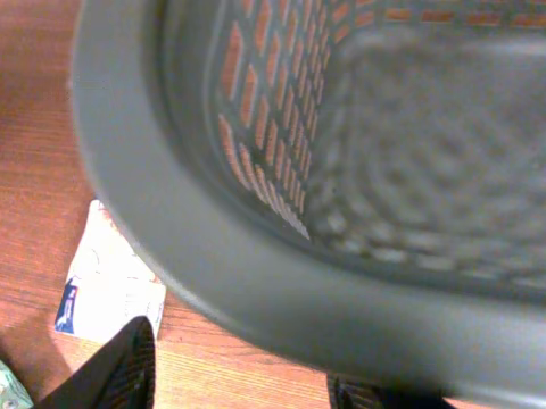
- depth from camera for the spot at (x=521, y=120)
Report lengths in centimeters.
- The spot at (x=521, y=120) sits about 31.8cm away.
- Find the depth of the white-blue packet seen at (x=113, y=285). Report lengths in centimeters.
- That's 29.5cm.
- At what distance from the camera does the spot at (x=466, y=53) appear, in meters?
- Somewhere near 0.339m.
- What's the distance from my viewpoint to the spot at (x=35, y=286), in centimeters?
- Around 36.2cm.
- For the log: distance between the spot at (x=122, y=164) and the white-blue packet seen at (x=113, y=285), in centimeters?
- roughly 25.9cm
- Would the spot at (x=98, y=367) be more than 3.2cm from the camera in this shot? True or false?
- True.
